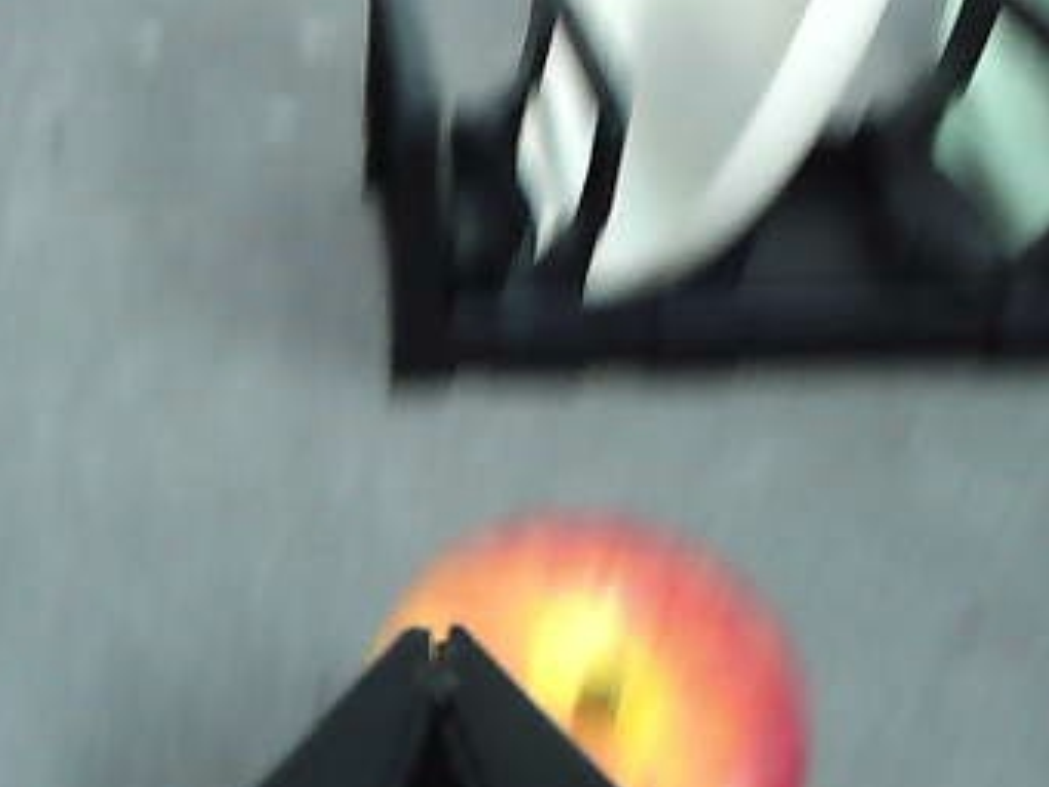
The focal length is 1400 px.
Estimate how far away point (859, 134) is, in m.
0.462
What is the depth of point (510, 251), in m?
0.389
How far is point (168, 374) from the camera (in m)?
0.370
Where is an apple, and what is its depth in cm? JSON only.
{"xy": [634, 637], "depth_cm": 21.2}
